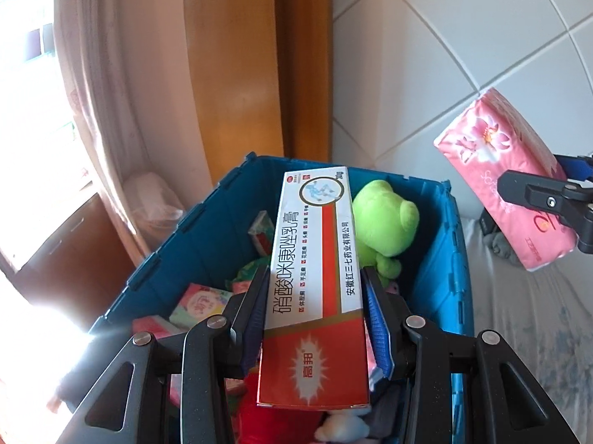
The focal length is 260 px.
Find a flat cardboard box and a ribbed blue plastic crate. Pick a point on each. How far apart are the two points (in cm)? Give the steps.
Flat cardboard box: at (318, 275), depth ≈ 10.9 cm
Ribbed blue plastic crate: at (442, 250), depth ≈ 34.0 cm
Difference in the image plane ≈ 18.3 cm
Depth difference = 34.0 - 10.9 = 23.1 cm
Total distance = √(difference in the image plane² + depth difference²) = √(18.3² + 23.1²) = 29.5 cm
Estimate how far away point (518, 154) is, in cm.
10.8
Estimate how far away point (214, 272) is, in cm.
40.7
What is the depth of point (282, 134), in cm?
69.5
